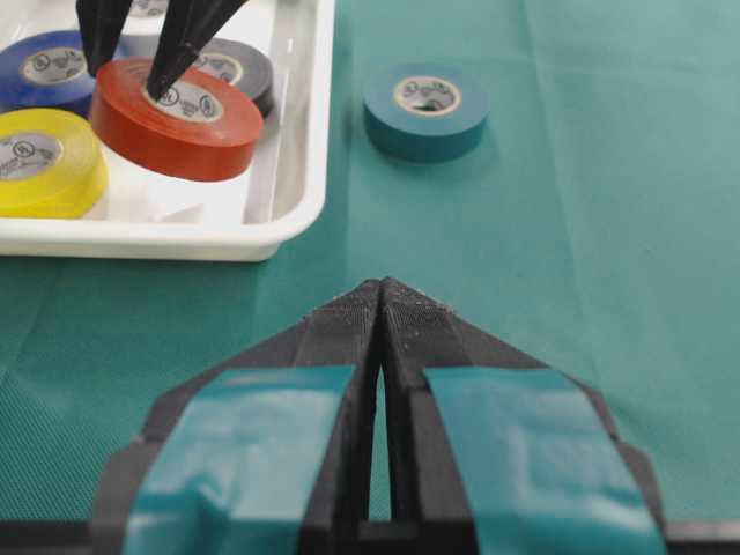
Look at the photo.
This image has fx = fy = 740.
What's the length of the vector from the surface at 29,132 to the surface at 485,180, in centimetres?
21.1 centimetres.
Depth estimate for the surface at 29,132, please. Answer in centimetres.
32.6 centimetres.
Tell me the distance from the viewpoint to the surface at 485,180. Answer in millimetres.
359 millimetres.
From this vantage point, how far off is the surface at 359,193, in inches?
13.7 inches.
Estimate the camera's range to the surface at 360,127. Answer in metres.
0.386 metres.
